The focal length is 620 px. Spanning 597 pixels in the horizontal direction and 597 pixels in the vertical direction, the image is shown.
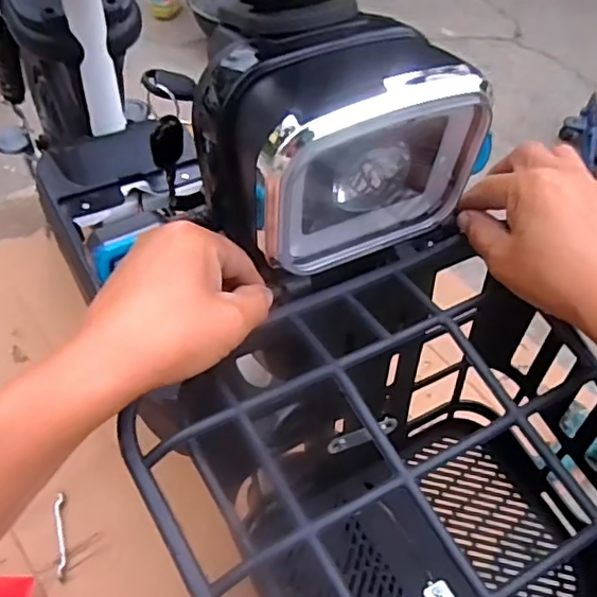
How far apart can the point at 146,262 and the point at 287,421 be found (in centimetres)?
28.8

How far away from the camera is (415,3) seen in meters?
2.336

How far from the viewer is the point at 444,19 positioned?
2281 millimetres

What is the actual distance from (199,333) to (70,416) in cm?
7.1

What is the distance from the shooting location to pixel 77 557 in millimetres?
884

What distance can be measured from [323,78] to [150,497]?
253 mm

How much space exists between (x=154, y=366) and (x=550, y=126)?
170.6cm

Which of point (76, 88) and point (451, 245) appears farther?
point (76, 88)

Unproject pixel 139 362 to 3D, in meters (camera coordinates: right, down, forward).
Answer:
(-0.073, 0.030, 0.286)

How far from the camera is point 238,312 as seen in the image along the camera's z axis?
1.031ft

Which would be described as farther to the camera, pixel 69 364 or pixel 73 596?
pixel 73 596

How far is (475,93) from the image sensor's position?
34.8cm

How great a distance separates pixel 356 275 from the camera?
0.394 meters

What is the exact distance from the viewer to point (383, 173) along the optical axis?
36.4cm

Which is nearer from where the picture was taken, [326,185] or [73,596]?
[326,185]

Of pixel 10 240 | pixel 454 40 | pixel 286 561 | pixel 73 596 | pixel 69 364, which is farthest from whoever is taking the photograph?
pixel 454 40

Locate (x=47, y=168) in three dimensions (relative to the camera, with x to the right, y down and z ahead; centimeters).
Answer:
(-35.9, -18.1, 91.9)

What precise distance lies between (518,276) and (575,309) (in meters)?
0.038

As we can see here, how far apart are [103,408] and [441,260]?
0.245 m

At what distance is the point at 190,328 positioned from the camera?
0.300 meters

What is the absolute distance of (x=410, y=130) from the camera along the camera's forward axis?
0.352 meters

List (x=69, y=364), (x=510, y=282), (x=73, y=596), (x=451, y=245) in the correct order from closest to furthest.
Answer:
(x=69, y=364) → (x=510, y=282) → (x=451, y=245) → (x=73, y=596)

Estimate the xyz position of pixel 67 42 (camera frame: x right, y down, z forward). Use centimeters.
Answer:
(-29.8, -32.4, 85.1)
